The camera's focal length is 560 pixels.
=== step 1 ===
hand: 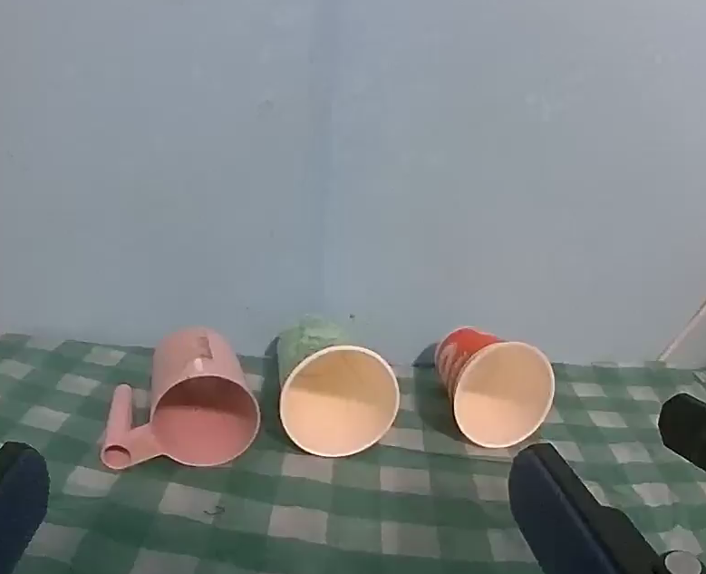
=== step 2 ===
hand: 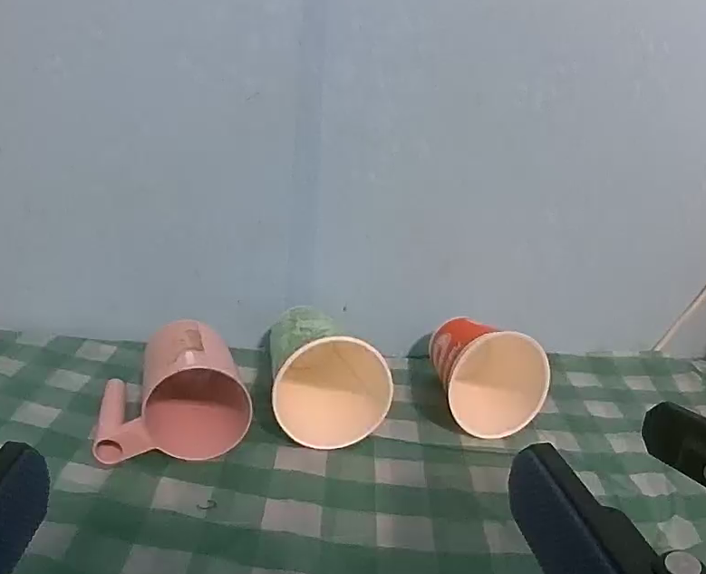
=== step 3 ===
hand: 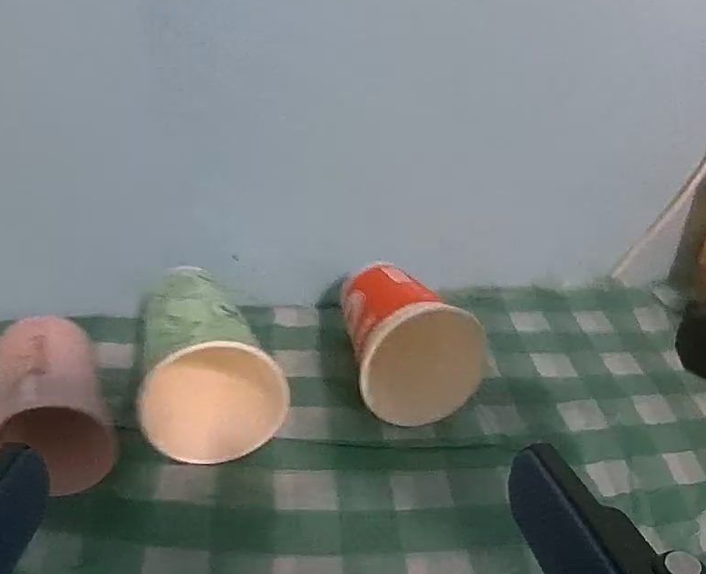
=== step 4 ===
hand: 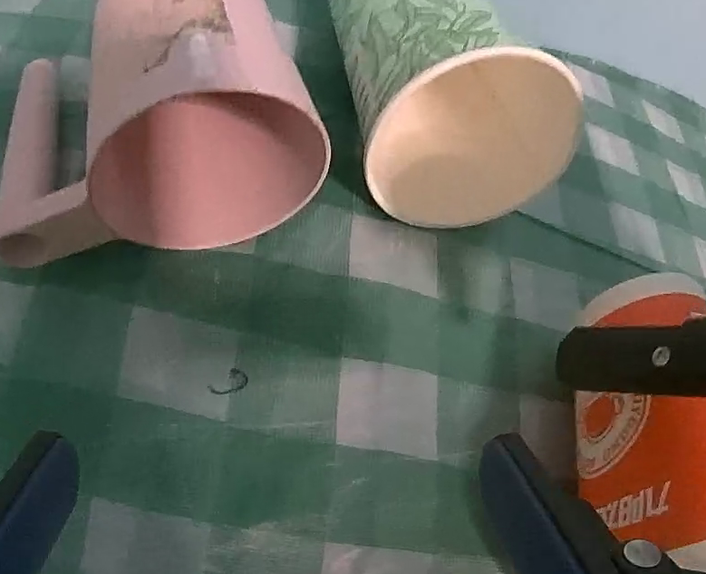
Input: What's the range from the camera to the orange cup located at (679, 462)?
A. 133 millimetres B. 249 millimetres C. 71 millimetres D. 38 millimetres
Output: A.
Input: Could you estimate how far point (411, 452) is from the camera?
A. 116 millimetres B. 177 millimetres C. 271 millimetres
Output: B.
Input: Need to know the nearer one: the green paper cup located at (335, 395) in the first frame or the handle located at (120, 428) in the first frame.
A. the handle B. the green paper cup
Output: A.
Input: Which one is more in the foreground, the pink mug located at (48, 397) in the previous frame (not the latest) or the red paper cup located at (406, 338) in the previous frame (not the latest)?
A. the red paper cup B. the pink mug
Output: B.
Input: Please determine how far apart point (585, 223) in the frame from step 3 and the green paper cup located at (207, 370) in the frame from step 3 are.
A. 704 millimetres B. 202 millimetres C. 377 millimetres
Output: C.
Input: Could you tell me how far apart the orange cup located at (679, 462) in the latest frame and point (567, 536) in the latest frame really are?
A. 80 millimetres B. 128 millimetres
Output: A.
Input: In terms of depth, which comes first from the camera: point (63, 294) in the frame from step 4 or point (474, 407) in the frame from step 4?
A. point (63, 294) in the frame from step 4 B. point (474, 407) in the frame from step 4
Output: A.
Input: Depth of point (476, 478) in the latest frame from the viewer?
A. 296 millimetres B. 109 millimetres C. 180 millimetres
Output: C.
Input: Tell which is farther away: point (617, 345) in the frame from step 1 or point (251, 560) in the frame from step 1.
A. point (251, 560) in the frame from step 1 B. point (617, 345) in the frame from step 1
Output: B.
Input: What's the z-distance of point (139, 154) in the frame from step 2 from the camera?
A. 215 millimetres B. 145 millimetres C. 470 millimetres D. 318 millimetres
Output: C.
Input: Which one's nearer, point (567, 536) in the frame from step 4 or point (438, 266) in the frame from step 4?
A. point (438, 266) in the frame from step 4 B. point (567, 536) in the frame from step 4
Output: B.
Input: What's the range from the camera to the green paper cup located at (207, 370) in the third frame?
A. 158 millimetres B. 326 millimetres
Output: B.
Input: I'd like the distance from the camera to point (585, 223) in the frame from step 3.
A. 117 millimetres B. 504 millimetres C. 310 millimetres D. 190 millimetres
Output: B.
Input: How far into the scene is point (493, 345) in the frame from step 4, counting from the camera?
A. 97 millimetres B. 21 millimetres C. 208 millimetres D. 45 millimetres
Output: C.
